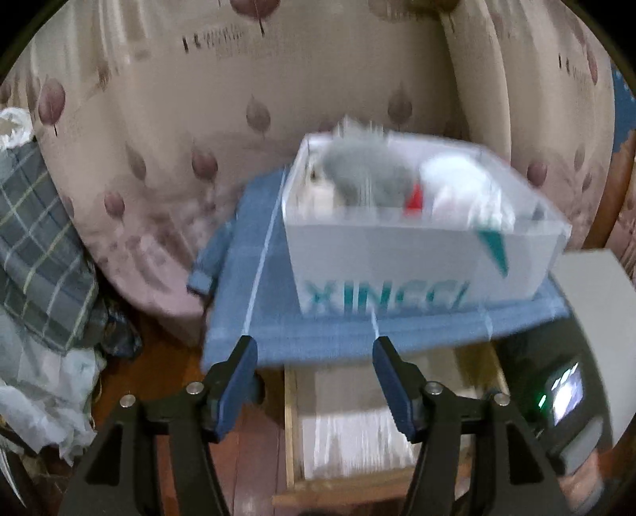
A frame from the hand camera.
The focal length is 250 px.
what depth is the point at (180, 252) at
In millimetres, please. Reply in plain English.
The estimated depth of the point at (180, 252) from the camera is 562 mm.
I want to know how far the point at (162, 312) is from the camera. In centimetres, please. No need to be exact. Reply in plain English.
Relative to the camera, the point at (162, 312) sits at a depth of 59 cm.
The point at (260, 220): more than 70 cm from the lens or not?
No.
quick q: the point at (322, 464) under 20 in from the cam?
Yes.
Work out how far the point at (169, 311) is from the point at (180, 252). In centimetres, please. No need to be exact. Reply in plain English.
In the real scene, the point at (169, 311) and the point at (180, 252) are separated by 17 cm, point to point.
